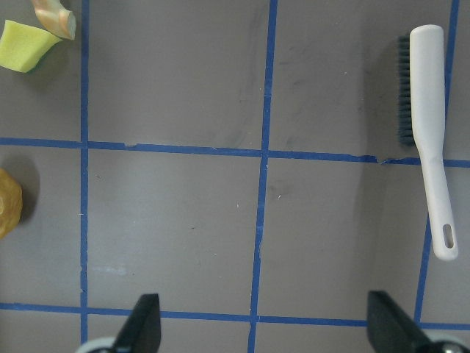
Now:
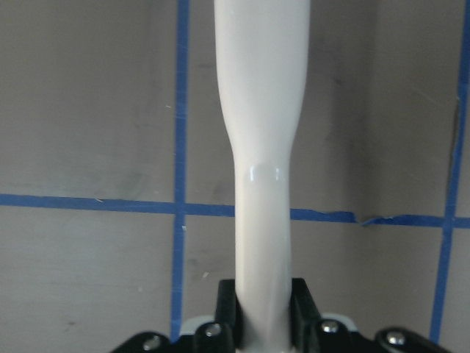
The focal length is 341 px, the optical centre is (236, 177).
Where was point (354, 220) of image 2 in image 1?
[376, 161]
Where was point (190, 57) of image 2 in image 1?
[274, 57]
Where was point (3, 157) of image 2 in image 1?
[155, 121]
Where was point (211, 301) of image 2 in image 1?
[283, 214]
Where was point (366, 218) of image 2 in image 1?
[383, 159]
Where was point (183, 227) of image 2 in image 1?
[266, 165]
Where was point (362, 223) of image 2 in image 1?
[381, 163]
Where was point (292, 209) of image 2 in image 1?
[335, 154]
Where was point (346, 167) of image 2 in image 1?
[371, 127]
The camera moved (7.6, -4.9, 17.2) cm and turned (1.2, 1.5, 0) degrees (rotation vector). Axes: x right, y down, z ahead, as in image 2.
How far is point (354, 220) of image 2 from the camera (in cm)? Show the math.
In image 1: (376, 161)
Lens distortion: small
Without the rotation = (376, 161) rotated by (-1.2, -1.5, 0) degrees = (366, 168)
Parallax in y = 168 − 220 = -52 px
Pixels from centre = 168 − 177 = -9 px
Depth = (focal length × move down − pixels from centre × move ahead) ÷ parallax = (341 × (-4.9) − (-9) × 17.2) ÷ (-52) = (-1670.9 − (-154.8)) ÷ (-52) = -1516.1 ÷ (-52) = 29.2 cm
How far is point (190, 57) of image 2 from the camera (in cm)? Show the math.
In image 1: (274, 57)
Lens distortion: small
Without the rotation = (274, 57) rotated by (-1.2, -1.5, 0) degrees = (265, 65)
Parallax in x = 265 − 190 = 75 px
Pixels from centre = 265 − 236 = 29 px
Depth = (focal length × move right − pixels from centre × move ahead) ÷ parallax = (341 × 7.6 − 29 × 17.2) ÷ 75 = (2591.6 − 498.8) ÷ 75 = 2092.8 ÷ 75 = 27.9 cm
